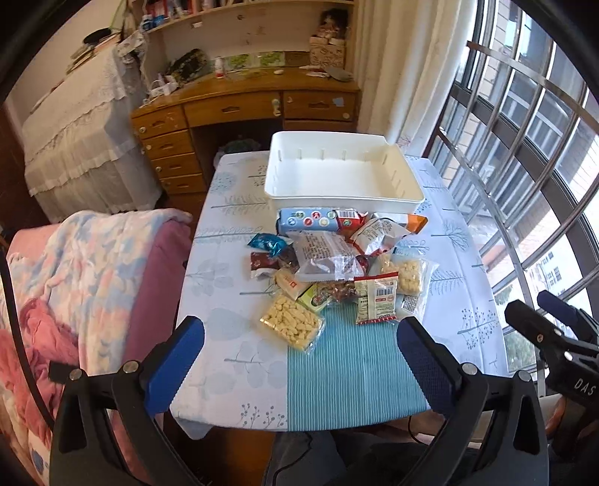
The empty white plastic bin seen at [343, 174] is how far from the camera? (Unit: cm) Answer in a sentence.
The range from the camera to the empty white plastic bin seen at [343, 174] is 57.7 cm.
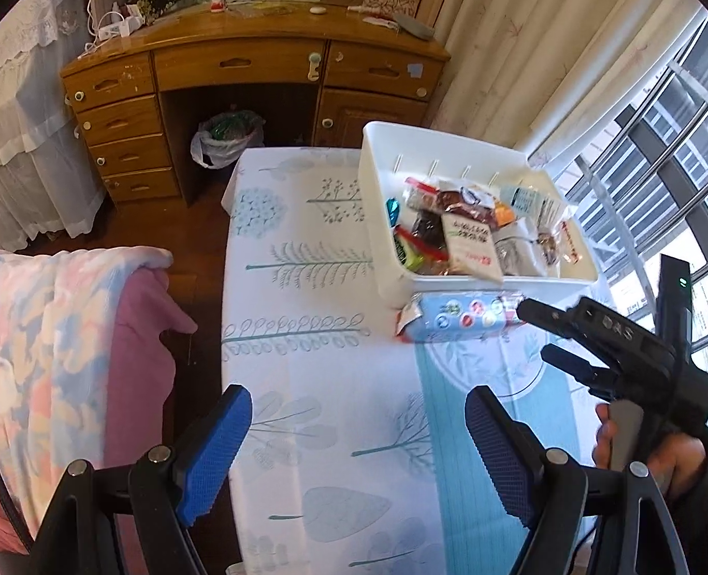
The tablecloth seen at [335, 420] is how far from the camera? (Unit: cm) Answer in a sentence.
The range from the camera to the tablecloth seen at [335, 420] is 28.9 cm.
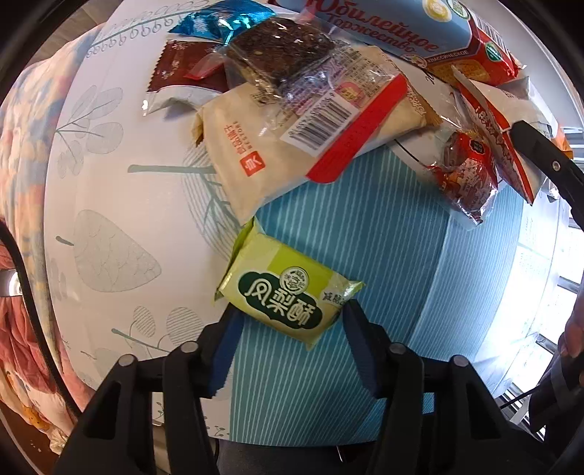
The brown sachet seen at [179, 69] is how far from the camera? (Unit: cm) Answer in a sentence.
The range from the camera to the brown sachet seen at [179, 69] is 8.4 cm.
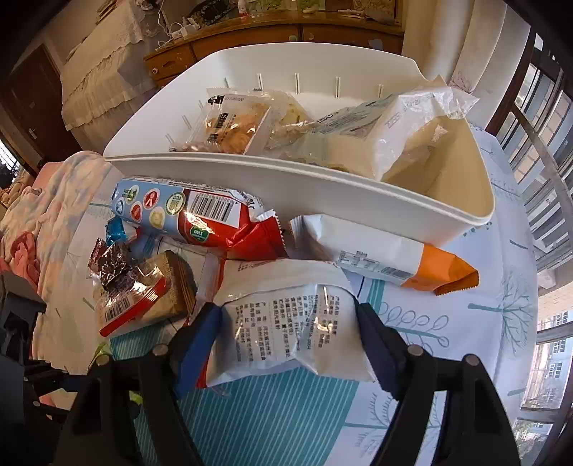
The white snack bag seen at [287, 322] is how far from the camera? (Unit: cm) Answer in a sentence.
The range from the camera to the white snack bag seen at [287, 322] is 9.8 cm.
